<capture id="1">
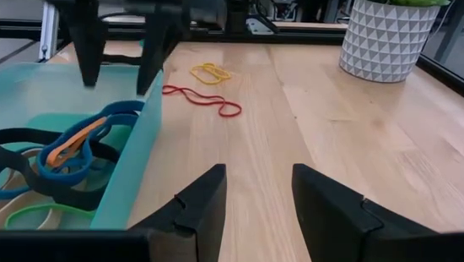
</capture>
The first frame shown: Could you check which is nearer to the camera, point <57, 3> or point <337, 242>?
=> point <337, 242>
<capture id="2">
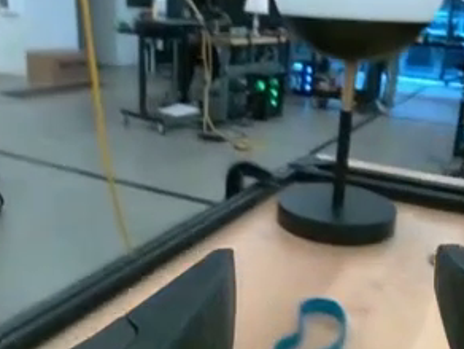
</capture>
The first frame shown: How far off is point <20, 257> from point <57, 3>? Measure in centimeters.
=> 26.0
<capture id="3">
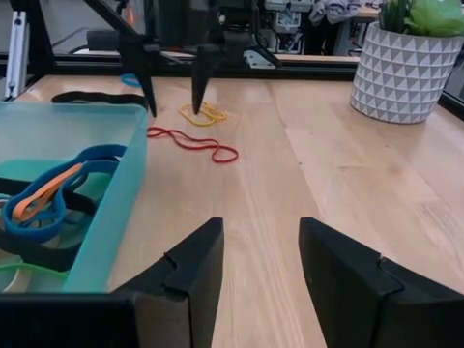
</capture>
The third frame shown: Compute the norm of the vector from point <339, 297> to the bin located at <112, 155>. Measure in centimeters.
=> 29.3
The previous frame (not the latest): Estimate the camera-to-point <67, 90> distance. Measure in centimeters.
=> 561.7
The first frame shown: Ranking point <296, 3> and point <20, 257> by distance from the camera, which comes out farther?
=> point <296, 3>
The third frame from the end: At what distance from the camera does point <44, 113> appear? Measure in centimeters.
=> 36.1
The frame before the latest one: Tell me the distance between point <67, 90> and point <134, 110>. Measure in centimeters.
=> 123.3
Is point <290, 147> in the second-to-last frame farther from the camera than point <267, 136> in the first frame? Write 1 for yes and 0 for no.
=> 1
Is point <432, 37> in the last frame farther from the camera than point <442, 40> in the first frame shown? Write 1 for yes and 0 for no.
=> 0
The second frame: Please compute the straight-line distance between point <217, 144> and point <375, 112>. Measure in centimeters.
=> 177.2
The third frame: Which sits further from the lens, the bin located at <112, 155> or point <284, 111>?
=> point <284, 111>
